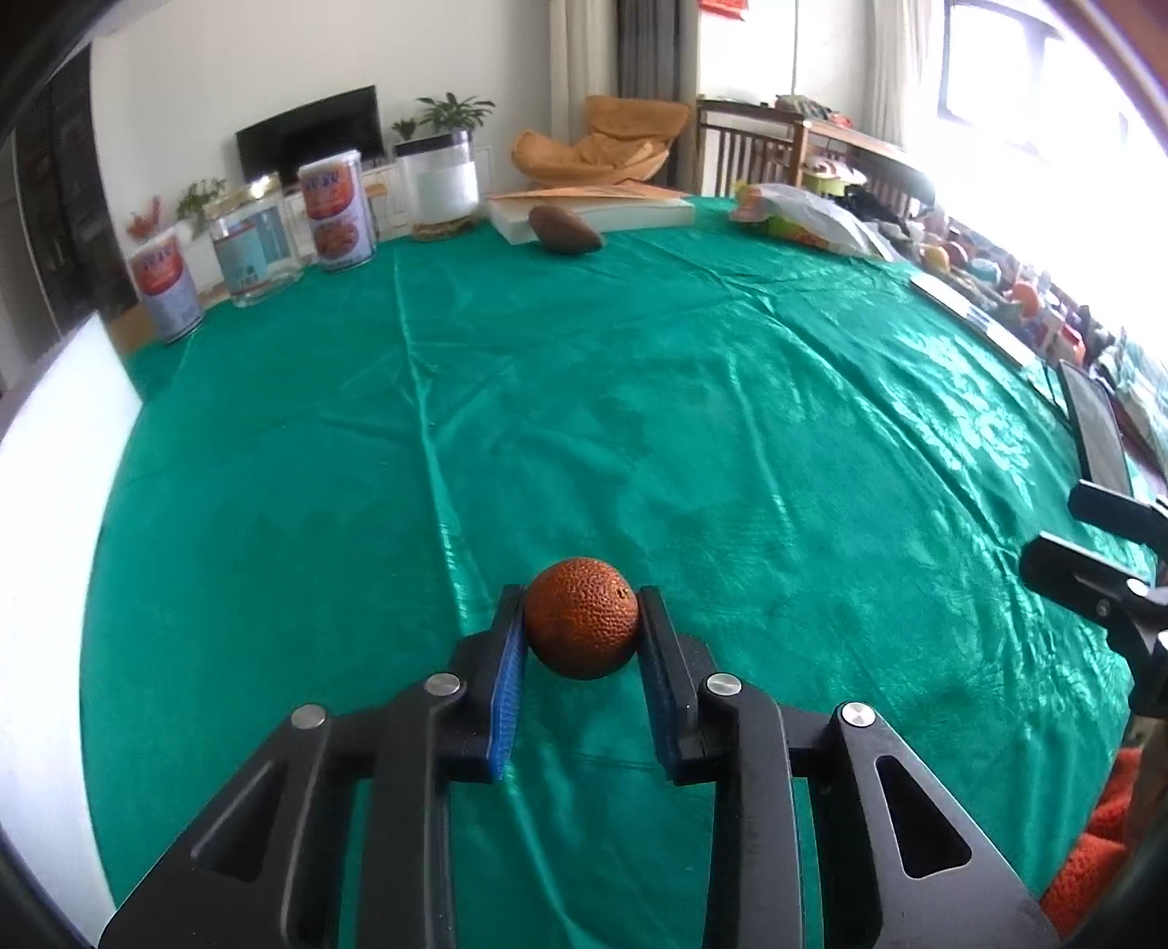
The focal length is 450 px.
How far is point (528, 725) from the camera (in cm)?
11.8
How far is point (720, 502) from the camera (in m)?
0.17
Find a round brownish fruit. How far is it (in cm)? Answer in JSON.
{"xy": [577, 607], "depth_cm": 10.0}
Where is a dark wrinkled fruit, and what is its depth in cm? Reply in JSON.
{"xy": [561, 228], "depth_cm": 34.1}
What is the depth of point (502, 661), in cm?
8.2
